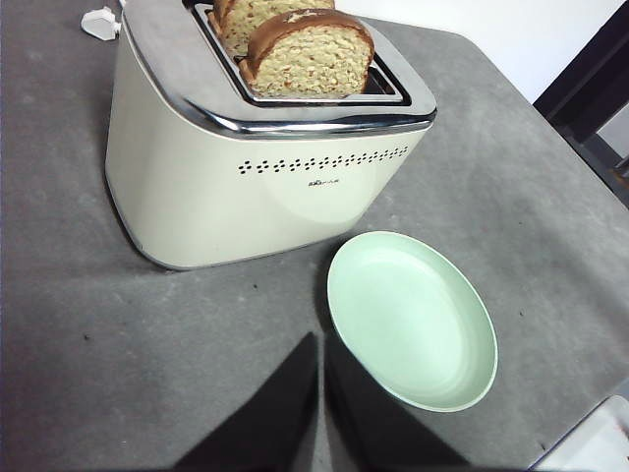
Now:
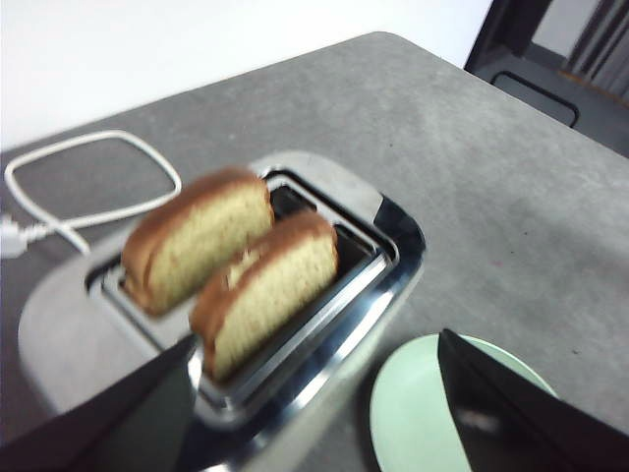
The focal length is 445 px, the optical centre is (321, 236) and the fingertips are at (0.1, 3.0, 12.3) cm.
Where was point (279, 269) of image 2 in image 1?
[326, 38]
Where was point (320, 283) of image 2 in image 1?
[346, 91]
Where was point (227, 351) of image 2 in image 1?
[265, 79]
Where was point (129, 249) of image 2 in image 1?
out of view
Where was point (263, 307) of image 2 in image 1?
[303, 61]
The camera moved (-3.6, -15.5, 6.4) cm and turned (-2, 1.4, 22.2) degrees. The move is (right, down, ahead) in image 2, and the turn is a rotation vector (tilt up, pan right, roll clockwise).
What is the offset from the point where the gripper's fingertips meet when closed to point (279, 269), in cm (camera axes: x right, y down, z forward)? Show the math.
In image 1: (326, 38)
Lens distortion: small
Without the rotation = (326, 38) rotated by (2, -1.4, -22.2) degrees = (236, 34)
Disparity in y = 34 − 269 = -235 px
Pixels from centre = 34 − 236 = -202 px
Depth = (focal length × move down − pixels from centre × move ahead) ÷ disparity = (445 × (-15.5) − (-202) × 6.4) ÷ (-235) = (-6897.5 − (-1292.8)) ÷ (-235) = -5604.7 ÷ (-235) = 23.8 cm
Right of the camera = (x − centre x) × depth ÷ focal length = (279 − 321) × 23.8 ÷ 445 = -2.2 cm
Down from the camera = (y − centre y) × depth ÷ focal length = (269 − 236) × 23.8 ÷ 445 = 1.8 cm
From the fingertips = (right, down, depth) − fingertips = (-2.2, 1.8, 23.8) − (0.1, 3.0, 12.3) = (-2.3, -1.2, 11.5) cm
Would the fingertips close on that exact spot? no
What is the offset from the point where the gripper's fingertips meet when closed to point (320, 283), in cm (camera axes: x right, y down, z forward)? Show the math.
In image 1: (346, 91)
Lens distortion: small
Without the rotation = (346, 91) rotated by (2, -1.4, -22.2) degrees = (275, 77)
Disparity in y = 77 − 283 = -206 px
Pixels from centre = 77 − 236 = -159 px
Depth = (focal length × move down − pixels from centre × move ahead) ÷ disparity = (445 × (-15.5) − (-159) × 6.4) ÷ (-206) = (-6897.5 − (-1017.6)) ÷ (-206) = -5879.9 ÷ (-206) = 28.5 cm
Right of the camera = (x − centre x) × depth ÷ focal length = (320 − 321) × 28.5 ÷ 445 = -0.1 cm
Down from the camera = (y − centre y) × depth ÷ focal length = (283 − 236) × 28.5 ÷ 445 = 3.0 cm
From the fingertips = (right, down, depth) − fingertips = (-0.1, 3.0, 28.5) − (0.1, 3.0, 12.3) = (-0.2, 0.0, 16.2) cm
Would the fingertips close on that exact spot? no
